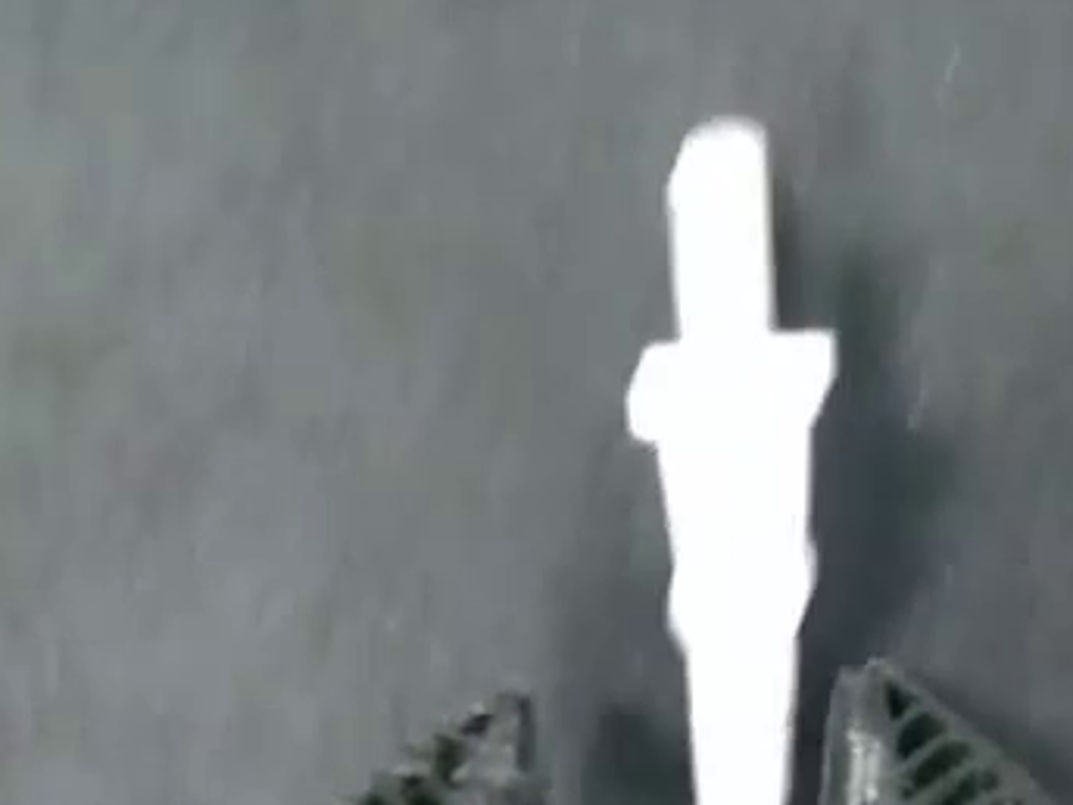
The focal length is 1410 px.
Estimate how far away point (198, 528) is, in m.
0.126
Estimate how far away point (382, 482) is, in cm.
12.5
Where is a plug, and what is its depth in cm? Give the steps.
Pixel: (728, 441)
Edges: (692, 786), (754, 124)
Size in the image = √((754 - 692)² + (786 - 124)²) = 665 px
Real size ≈ 5.7 cm
Depth = focal length × real size / size in the image = 1410 × 5.7 / 665 = 12.1 cm
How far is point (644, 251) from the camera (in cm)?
12.1
